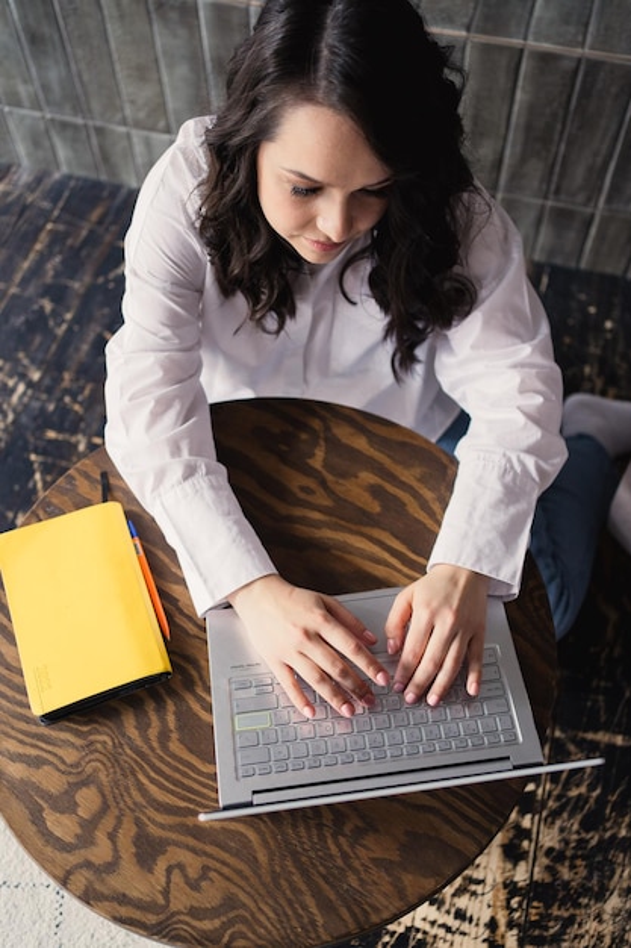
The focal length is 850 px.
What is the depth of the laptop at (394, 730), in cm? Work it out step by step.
Endpoints: (199, 816), (604, 760)
True size ≈ 40.3 cm
Apparent size = √((604 − 199)² + (816 − 760)²) = 409 px
Depth = focal length × true size / apparent size = 850 × 40.3 / 409 = 83.8 cm
